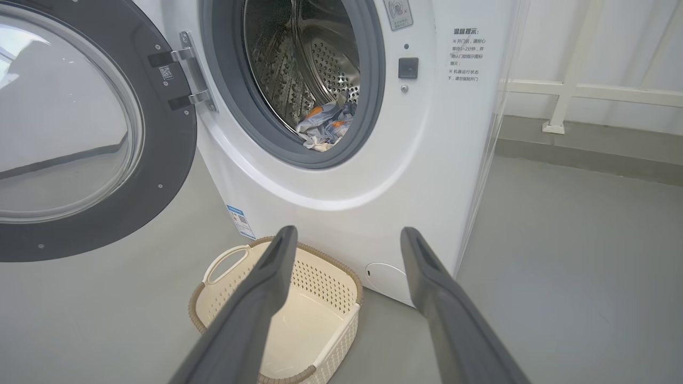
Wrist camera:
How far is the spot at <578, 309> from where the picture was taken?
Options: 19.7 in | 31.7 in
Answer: 19.7 in
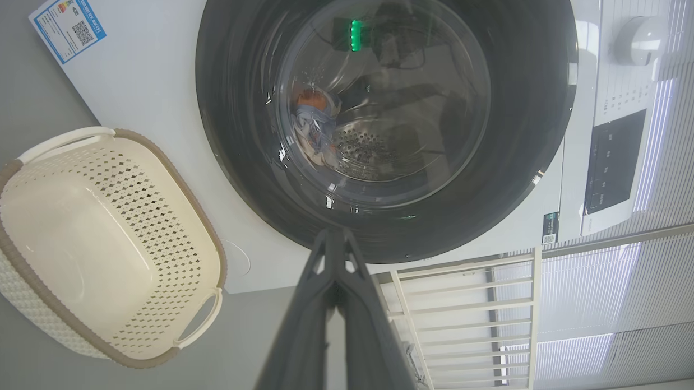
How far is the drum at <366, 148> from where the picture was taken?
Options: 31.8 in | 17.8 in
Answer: 17.8 in
